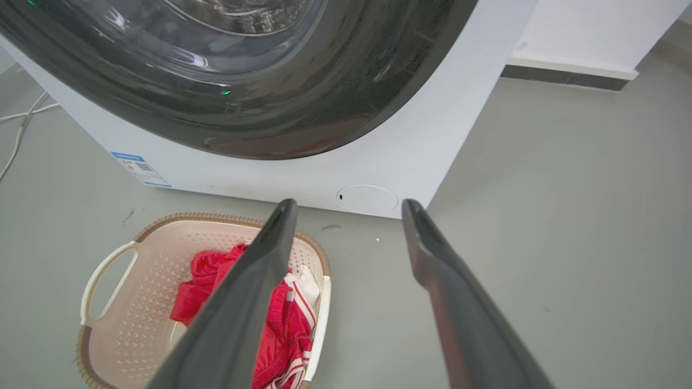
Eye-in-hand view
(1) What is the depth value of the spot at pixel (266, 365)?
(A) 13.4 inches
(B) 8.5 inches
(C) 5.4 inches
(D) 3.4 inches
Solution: (A) 13.4 inches
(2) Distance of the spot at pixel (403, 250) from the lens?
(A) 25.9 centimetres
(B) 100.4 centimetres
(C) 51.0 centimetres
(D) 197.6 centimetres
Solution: (C) 51.0 centimetres
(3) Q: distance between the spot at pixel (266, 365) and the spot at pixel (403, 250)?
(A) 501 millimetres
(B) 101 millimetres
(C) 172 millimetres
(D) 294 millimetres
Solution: (D) 294 millimetres
